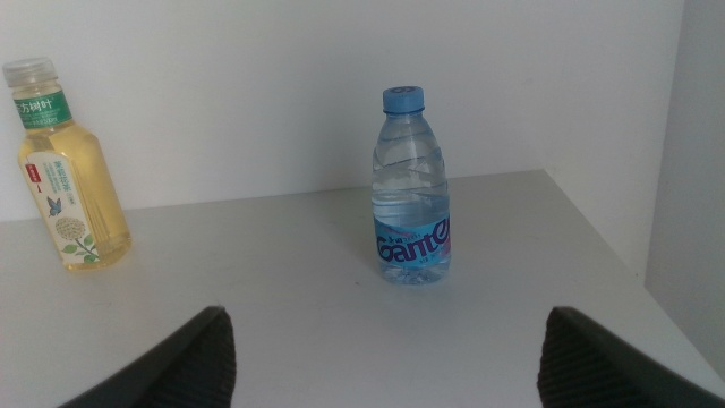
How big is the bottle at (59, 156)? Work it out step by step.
Real size ≈ 20.5 cm
Endpoints: (26, 60), (98, 267)
Size in pixels = sqrt((98 - 26)^2 + (267 - 60)^2) = 219 px
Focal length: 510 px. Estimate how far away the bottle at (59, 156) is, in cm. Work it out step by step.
Depth = focal length * real size / size in pixels = 510 * 20.5 / 219 = 47.7 cm
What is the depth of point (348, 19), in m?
0.56
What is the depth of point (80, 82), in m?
0.59
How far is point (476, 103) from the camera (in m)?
0.60
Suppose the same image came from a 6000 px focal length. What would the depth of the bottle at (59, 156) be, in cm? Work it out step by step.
Depth = focal length * real size / size in pixels = 6000 * 20.5 / 219 = 561.6 cm
